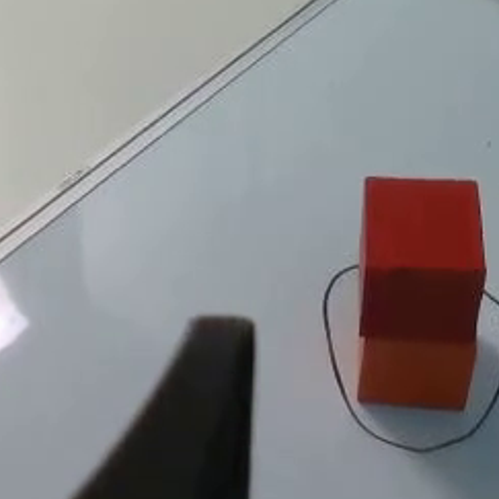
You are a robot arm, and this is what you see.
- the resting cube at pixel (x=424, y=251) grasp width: 5 centimetres
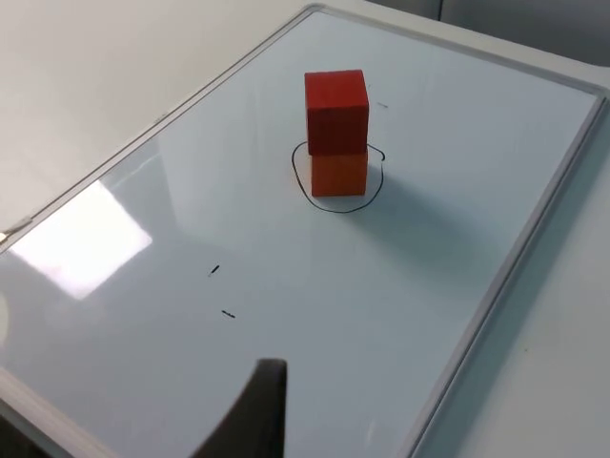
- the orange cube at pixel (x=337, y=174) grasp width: 5 centimetres
